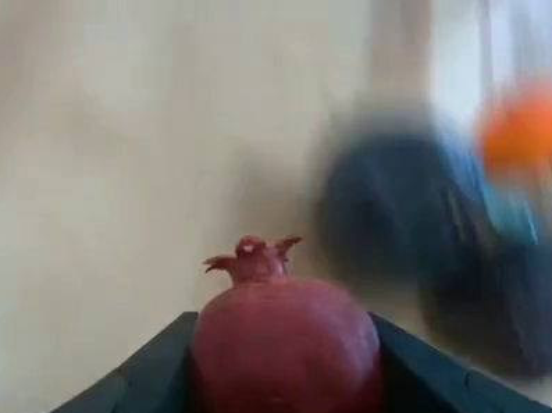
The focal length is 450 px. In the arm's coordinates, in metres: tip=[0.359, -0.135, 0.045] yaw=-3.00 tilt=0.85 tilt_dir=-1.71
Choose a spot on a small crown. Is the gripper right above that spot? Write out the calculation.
Small crown: at (255, 263)
Going straight down, the gripper lands at: (283, 333)
Gap right in the image ≈ -0.013 m
Gap up in the image ≈ 0.010 m
Image right, in the arm's axes = (cos(yaw), sin(yaw)) = (cos(-3.00), sin(-3.00)) = (-0.990, -0.141)
Image up, in the arm's axes = (-sin(yaw), cos(yaw)) = (0.141, -0.990)
Move = gap right * image right + gap up * image up = -0.013 * (-0.990, -0.141) + 0.010 * (0.141, -0.990) = (0.014, -0.008) m
Target = tip + move = (0.359, -0.135) + (0.014, -0.008) = (0.373, -0.143) m
Distance to move = sqrt(0.014^2 + (-0.008)^2) = 0.016 m
Lined up (within 0.02 m)? 0.016 < 0.02, so yes
